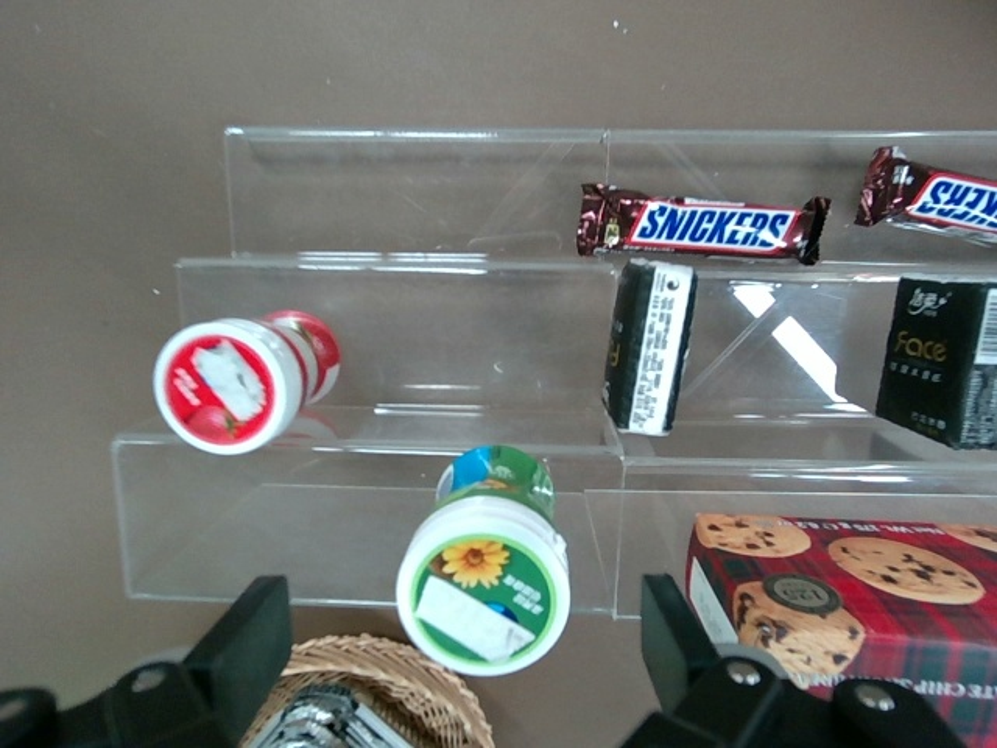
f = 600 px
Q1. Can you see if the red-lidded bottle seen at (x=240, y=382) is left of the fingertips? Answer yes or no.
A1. yes

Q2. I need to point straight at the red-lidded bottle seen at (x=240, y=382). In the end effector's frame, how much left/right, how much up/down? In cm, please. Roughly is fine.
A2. Left 10 cm, then up 4 cm.

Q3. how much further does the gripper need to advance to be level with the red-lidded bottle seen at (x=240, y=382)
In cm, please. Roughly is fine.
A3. 9 cm.

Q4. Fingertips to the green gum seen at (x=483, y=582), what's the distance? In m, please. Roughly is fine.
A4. 0.03 m.

